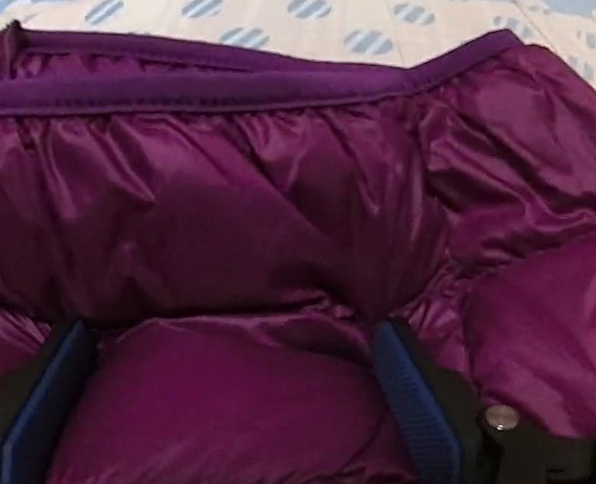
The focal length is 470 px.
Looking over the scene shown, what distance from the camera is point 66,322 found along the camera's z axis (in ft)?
0.325

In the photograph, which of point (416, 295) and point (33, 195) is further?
point (416, 295)

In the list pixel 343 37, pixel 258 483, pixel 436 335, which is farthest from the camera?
pixel 343 37

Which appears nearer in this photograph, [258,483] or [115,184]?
[258,483]

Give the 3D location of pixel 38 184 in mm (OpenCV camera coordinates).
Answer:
(-63, -13, 100)

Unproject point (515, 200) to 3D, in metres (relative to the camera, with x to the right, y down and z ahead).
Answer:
(0.062, -0.011, 0.121)

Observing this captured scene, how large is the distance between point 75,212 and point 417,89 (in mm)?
95

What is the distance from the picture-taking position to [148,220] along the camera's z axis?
0.341ft

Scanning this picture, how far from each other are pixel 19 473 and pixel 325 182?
0.089 meters

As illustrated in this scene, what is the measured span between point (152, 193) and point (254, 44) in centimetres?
17.8

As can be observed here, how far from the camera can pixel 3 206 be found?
10.0cm

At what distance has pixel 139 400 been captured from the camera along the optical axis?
0.090 meters

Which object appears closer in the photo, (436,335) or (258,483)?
(258,483)

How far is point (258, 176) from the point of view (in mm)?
106

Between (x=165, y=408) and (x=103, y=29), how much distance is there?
10.66 inches

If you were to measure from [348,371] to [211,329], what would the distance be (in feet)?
0.116

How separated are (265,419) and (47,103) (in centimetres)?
9.1

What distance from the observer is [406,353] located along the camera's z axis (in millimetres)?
99

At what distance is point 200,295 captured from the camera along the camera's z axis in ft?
0.369

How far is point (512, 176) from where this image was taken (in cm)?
12.3

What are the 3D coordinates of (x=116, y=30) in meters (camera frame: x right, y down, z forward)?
(-0.117, -0.140, 0.266)

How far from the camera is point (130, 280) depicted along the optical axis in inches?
4.27

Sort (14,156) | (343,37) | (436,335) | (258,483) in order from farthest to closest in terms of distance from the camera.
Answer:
(343,37), (436,335), (14,156), (258,483)
